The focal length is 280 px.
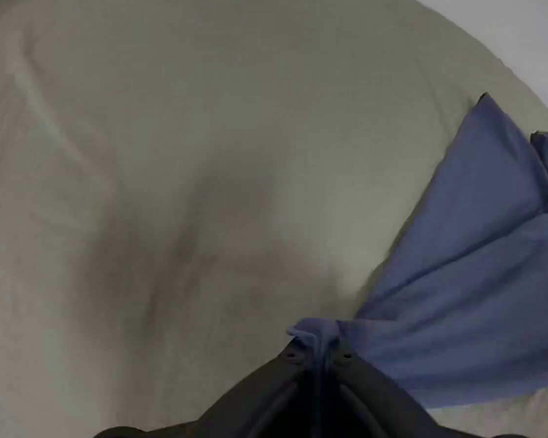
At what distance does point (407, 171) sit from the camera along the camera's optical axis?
197 millimetres

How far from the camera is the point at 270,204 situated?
0.519 ft

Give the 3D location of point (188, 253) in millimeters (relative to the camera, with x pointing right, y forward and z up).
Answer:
(-44, 137, -17)

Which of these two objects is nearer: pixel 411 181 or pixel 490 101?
pixel 411 181

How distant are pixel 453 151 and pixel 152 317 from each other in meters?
0.271

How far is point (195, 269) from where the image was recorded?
0.441 feet

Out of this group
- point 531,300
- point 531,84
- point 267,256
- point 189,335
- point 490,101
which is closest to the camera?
point 189,335

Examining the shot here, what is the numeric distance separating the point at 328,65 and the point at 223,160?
5.93 inches

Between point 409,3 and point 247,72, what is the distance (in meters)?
0.618

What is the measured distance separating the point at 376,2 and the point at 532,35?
2.213 feet

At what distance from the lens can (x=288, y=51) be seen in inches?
8.94

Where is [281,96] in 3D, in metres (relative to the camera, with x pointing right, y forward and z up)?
(0.004, 0.197, 0.092)

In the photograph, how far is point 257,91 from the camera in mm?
194

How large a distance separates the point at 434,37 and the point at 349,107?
15.84 inches

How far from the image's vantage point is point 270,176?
6.52 inches

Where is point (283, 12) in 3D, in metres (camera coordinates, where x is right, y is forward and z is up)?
(0.002, 0.266, 0.239)

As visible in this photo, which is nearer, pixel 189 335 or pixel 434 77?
pixel 189 335

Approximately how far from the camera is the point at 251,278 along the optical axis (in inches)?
5.47

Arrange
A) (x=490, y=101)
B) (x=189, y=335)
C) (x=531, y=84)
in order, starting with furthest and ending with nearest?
(x=531, y=84), (x=490, y=101), (x=189, y=335)

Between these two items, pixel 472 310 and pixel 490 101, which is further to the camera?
pixel 490 101

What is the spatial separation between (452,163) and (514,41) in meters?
0.885

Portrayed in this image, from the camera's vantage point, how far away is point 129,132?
0.157 meters

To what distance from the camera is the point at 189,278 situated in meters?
0.132
